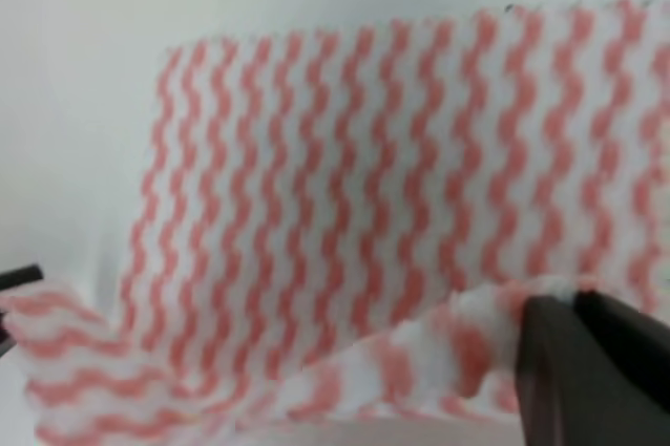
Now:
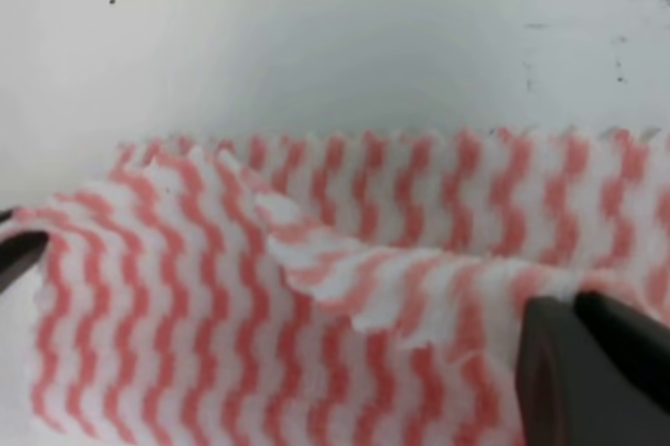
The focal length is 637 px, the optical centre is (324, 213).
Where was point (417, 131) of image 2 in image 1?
[437, 16]
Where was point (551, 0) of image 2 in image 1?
out of view
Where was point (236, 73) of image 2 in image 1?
out of view
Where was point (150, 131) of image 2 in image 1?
[195, 38]
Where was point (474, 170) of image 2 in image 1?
[488, 44]
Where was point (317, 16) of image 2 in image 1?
out of view
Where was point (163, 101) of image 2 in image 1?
[206, 11]
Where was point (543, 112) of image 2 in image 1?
out of view
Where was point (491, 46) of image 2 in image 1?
out of view
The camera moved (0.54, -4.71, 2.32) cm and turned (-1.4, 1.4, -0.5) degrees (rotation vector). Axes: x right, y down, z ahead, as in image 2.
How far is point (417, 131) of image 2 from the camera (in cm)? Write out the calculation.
Same point in image 1: (437, 16)
Lens distortion: small
Corrected for the turn = (437, 16) rotated by (1.4, -1.4, 0.5) degrees = (424, 1)
Parallax in y = 1 - 131 = -130 px
Pixels from centre = 1 - 213 = -212 px
Depth = (focal length * move down - pixels from centre * move ahead) / parallax = (637 * (-4.71) - (-212) * 2.32) / (-130) = (-3000.27 - (-491.84)) / (-130) = -2508.43 / (-130) = 19.3 cm
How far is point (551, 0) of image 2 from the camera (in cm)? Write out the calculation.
Same point in image 1: out of view, so can't triangulate
Depth by eye: about 18.9 cm
